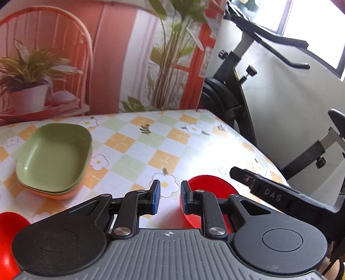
the point at column 287, row 210 depth estimate:
112 mm
the black exercise bike at pixel column 240, row 91 range from camera:
699 mm
the point at column 214, row 223 observed depth:
65 mm
